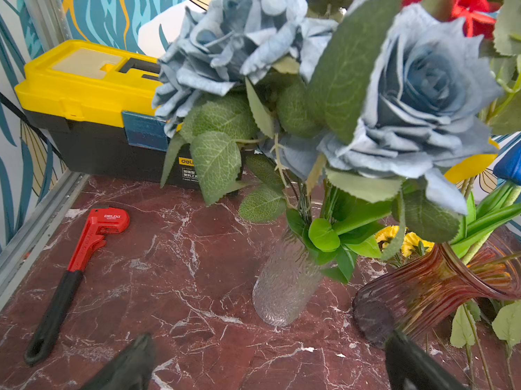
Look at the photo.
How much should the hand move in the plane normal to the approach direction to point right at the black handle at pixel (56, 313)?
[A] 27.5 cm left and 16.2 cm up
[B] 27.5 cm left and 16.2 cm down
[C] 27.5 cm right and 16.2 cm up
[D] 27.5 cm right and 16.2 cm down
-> [B] 27.5 cm left and 16.2 cm down
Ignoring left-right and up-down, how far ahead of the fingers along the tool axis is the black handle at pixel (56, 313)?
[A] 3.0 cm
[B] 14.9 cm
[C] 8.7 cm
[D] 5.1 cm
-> [B] 14.9 cm
